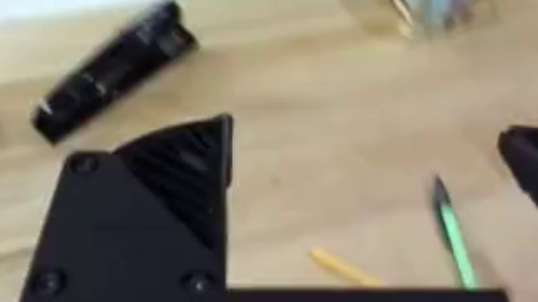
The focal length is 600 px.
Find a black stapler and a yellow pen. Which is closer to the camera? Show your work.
Black stapler: at (115, 68), depth ≈ 58.8 cm
Yellow pen: at (339, 266), depth ≈ 49.5 cm
Compare the depths: 49.5 < 58.8
Answer: yellow pen
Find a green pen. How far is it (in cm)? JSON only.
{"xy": [454, 234], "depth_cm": 50.8}
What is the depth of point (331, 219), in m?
0.52
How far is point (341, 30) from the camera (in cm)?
64.7
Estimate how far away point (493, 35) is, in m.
0.65
